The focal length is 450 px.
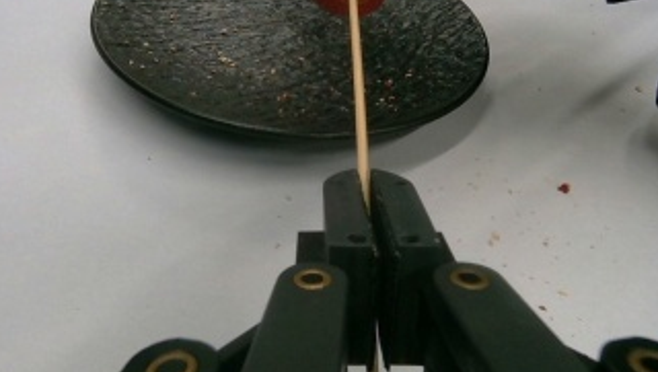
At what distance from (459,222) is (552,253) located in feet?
0.12

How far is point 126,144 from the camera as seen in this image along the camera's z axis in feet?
0.62

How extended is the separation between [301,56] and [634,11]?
0.29 m

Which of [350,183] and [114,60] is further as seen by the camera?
[114,60]

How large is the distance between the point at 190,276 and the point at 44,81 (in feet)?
0.45

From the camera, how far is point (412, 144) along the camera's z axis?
0.21m

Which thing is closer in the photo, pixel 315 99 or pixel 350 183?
pixel 350 183

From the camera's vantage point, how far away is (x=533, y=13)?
33.0 cm

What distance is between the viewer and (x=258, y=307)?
0.482ft

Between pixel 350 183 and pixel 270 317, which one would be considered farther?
pixel 350 183

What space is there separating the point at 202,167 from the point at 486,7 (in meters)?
0.25

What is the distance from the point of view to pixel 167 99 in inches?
6.92

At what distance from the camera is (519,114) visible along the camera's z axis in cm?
24.0

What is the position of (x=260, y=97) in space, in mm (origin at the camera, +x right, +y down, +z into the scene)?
(-31, -40, 201)

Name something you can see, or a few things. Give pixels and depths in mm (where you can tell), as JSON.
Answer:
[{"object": "thin wooden skewer", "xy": [358, 91]}, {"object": "black round plate", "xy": [221, 50], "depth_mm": 229}, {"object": "board", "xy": [562, 188], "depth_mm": 204}]

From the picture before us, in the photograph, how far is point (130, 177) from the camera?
0.18 meters

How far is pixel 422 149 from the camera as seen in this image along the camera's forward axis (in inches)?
8.32

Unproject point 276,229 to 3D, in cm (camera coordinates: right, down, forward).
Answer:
(-2.0, 1.6, 16.9)
